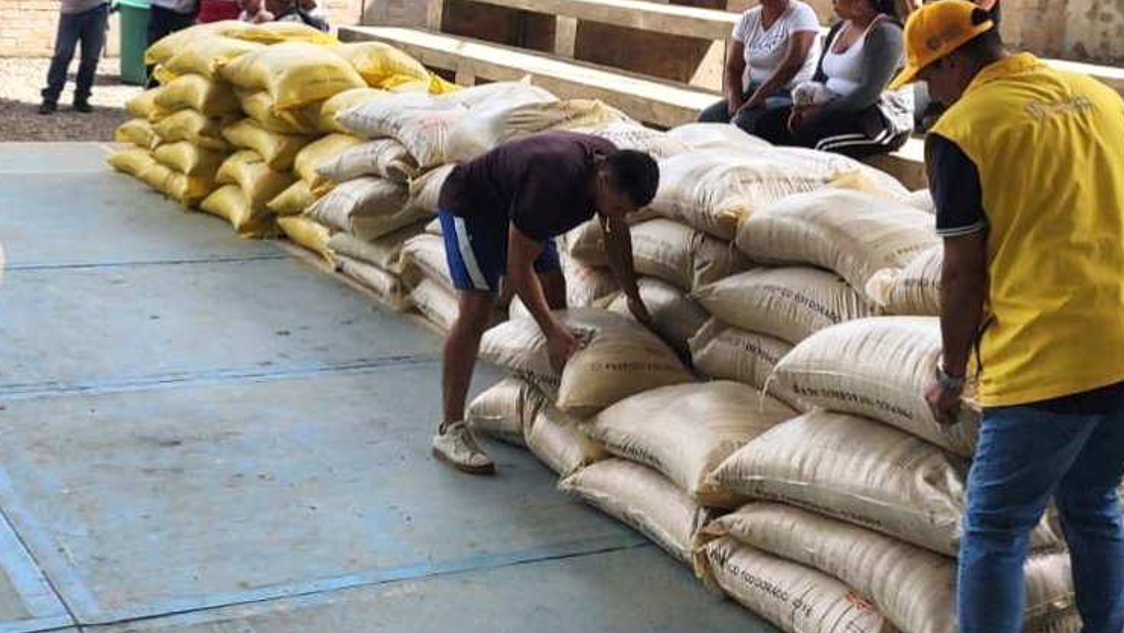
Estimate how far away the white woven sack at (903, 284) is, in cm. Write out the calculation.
Opposite edges: (865, 284), (938, 284)
Physical size ≈ 21.9 cm
Apparent size = 938 - 865 = 73 px
Focal length ≈ 1830 px
Distance from the camera = focal length * physical size / apparent size = 1830 * 21.9 / 73 = 549.0 cm
